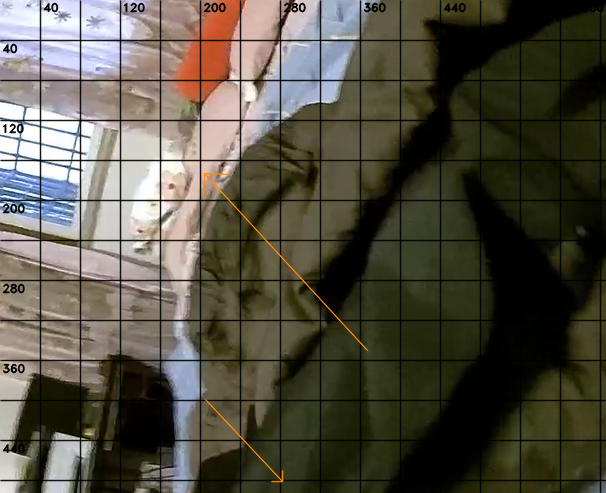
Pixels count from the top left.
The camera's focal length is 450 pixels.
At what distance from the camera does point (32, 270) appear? 1.72 m
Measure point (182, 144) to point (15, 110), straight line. 1.51 m
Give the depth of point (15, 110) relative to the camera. 2.15 m
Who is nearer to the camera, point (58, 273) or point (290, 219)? point (290, 219)
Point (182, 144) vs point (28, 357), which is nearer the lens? point (182, 144)
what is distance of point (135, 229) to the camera 1.50 m
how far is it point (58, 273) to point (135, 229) 0.57 m
